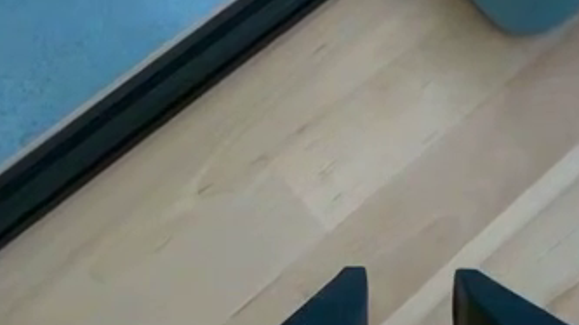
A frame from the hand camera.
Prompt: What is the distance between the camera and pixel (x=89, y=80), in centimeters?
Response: 129.0cm

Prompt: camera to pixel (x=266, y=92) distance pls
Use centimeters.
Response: 29.2cm

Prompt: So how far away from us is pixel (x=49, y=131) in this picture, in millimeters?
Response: 284mm

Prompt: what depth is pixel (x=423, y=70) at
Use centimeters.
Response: 28.7cm

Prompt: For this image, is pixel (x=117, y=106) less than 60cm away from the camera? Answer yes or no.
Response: yes

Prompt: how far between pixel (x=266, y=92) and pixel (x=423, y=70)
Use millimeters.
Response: 81mm

